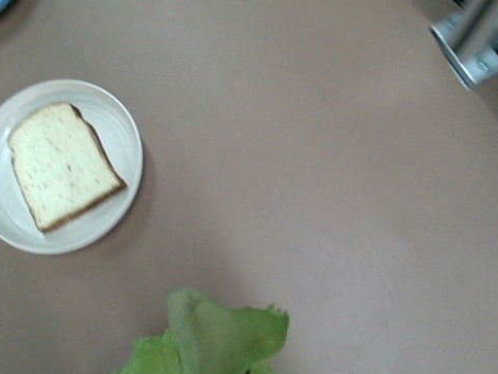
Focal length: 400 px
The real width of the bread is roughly 103 mm.
